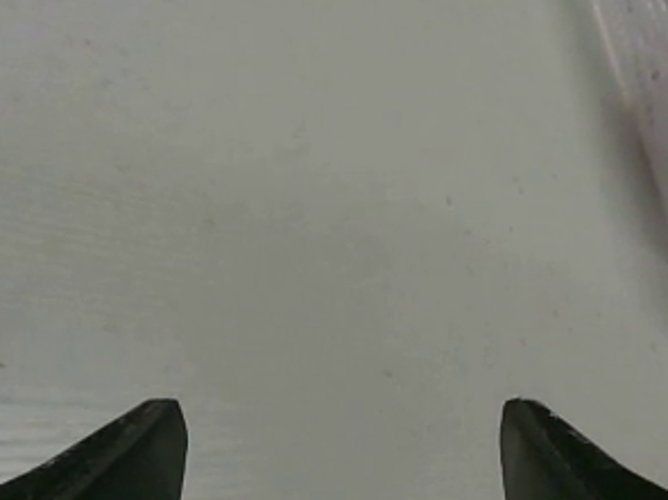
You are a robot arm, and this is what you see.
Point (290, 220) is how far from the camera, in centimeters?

Around 39.5 centimeters

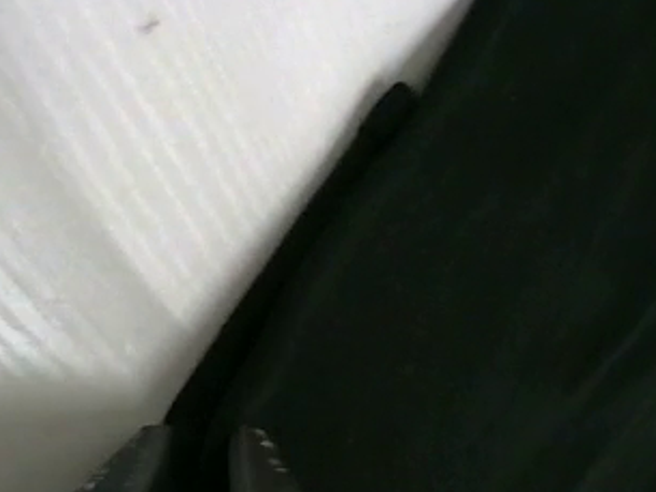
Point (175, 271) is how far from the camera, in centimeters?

Around 15.0 centimeters

